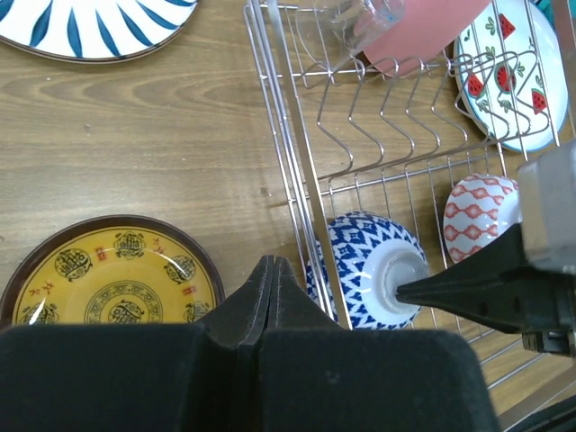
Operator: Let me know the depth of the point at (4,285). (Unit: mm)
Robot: 245 millimetres
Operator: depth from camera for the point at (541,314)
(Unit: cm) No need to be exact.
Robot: 16 centimetres
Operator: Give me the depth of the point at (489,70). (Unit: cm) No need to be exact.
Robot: 44 centimetres
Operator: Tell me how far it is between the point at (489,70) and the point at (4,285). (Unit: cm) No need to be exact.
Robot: 54 centimetres
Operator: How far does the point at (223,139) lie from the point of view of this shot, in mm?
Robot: 311 millimetres
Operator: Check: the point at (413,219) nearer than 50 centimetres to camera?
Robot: yep
